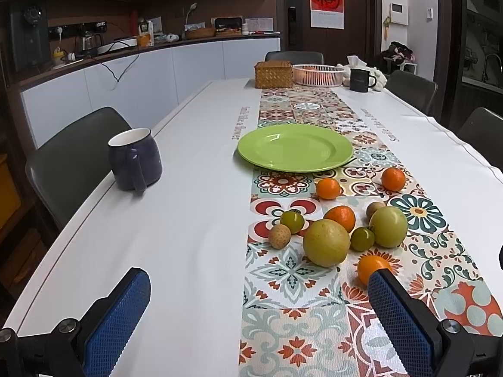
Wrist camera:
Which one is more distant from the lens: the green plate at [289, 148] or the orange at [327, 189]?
the green plate
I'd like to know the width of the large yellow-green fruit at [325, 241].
4.7 centimetres
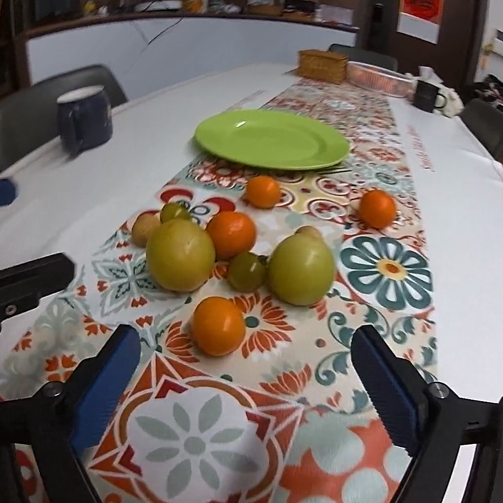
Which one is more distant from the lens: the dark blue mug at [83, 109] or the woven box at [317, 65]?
the woven box
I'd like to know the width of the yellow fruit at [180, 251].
4.6 centimetres
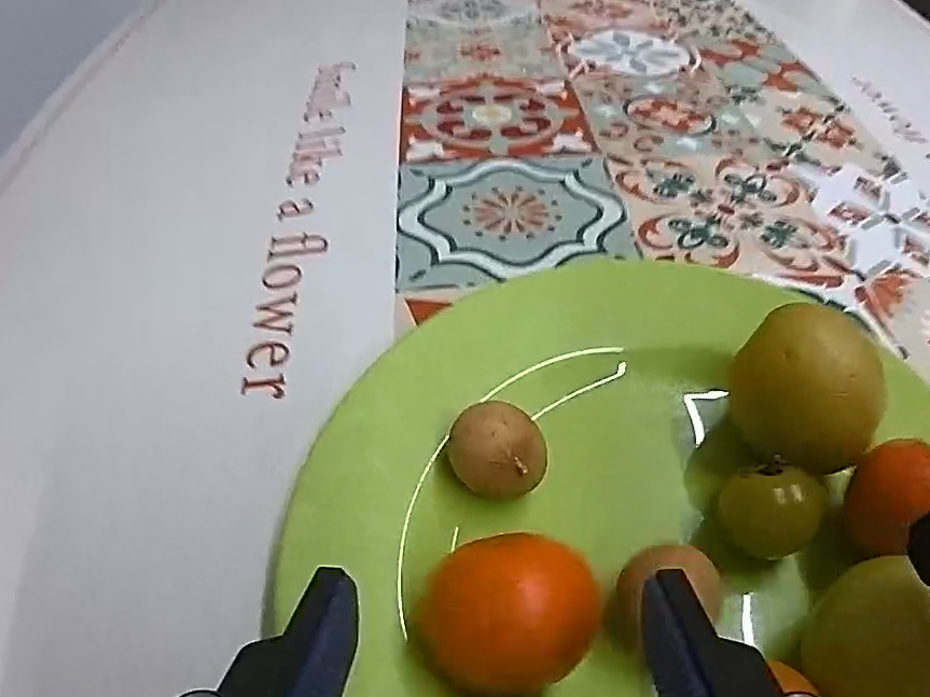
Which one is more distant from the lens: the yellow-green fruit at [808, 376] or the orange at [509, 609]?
the yellow-green fruit
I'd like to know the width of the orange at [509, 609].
4.1 centimetres
